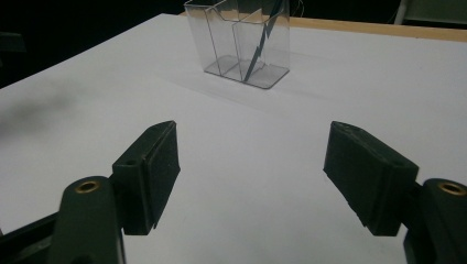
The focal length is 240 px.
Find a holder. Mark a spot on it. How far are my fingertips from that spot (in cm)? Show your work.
Where the fingertips would meet: at (252, 145), depth ≈ 11.2 cm
Holder: at (240, 42), depth ≈ 28.7 cm
Forward = object depth - fingertip depth = 28.7 - 11.2 = 17.5 cm
Right of the fingertips ≈ 0.0 cm
Down from the fingertips ≈ -11.4 cm
Distance = √(forward² + right² + down²) = √(17.5² + 0.0² + (-11.4)²) = 20.9 cm
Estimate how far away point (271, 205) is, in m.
0.197
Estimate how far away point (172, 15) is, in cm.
64.1
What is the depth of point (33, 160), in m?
0.292
